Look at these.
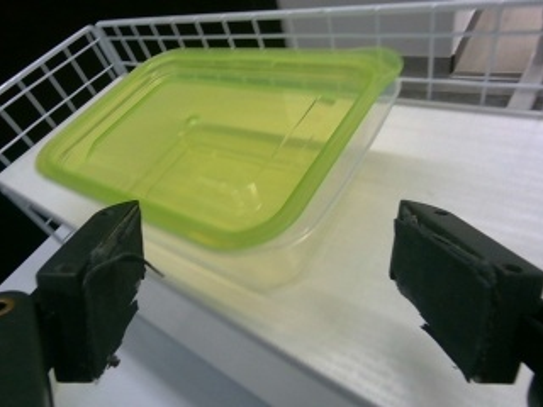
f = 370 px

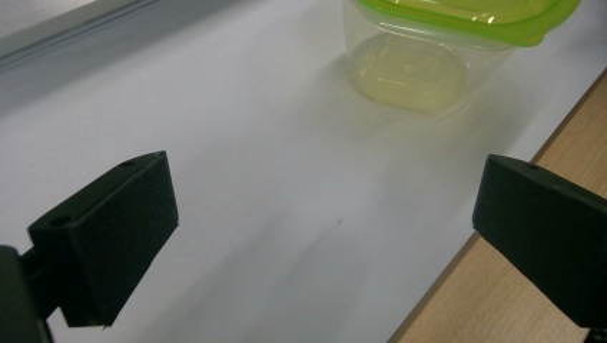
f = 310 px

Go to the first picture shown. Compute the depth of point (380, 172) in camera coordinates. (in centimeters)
Close to 18.0 cm.
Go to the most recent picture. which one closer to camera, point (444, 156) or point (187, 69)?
Point (444, 156) is the nearer one.
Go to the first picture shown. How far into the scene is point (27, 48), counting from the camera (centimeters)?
I'd say 83.2 cm.
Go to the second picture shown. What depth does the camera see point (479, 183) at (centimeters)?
15.2 cm or so.
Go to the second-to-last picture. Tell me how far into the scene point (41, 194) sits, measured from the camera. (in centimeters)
24.5 cm, roughly.
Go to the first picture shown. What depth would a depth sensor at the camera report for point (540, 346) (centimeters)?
About 6.7 cm from the camera.
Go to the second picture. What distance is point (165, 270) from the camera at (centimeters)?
Point (165, 270) sits about 12.6 cm away.
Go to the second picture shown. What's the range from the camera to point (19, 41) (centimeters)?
Estimated at 18.0 cm.
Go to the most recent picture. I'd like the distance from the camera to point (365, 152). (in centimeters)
The camera is 16.0 cm from point (365, 152).
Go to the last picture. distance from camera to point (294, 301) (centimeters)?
Approximately 12.1 cm.
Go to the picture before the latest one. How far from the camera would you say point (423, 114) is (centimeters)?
About 19.9 cm.
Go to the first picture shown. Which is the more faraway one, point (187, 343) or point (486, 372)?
I think point (187, 343).
